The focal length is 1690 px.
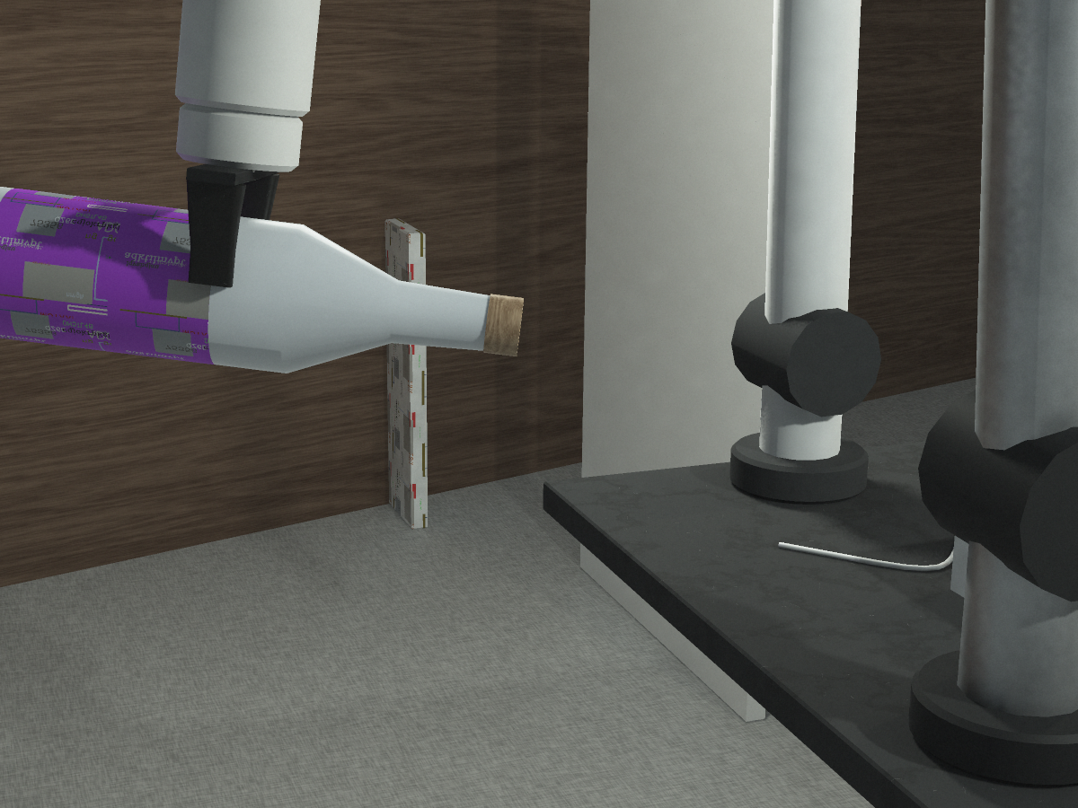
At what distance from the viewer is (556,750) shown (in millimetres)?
3019

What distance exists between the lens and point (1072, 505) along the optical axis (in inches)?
38.84

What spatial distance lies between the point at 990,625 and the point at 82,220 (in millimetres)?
593

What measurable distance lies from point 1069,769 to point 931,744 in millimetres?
85

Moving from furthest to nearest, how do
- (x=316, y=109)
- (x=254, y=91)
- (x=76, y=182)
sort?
(x=316, y=109)
(x=76, y=182)
(x=254, y=91)

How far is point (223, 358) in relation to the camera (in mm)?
841

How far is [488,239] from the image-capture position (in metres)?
4.304

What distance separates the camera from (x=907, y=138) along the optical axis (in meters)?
5.142

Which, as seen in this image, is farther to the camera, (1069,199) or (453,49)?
(453,49)

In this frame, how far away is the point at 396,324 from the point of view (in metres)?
0.843

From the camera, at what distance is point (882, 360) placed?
208.74 inches

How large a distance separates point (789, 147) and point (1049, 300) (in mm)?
539

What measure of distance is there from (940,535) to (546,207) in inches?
118.64

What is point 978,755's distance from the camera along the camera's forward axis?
3.393 ft

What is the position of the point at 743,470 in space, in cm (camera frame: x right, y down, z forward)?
(18.9, 6.2, 155.9)

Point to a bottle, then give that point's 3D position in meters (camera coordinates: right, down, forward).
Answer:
(252,322), at (-0.139, -0.040, 0.822)

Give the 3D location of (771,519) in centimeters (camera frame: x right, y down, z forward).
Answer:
(20.6, 10.2, 149.7)

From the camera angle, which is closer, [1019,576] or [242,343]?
[242,343]
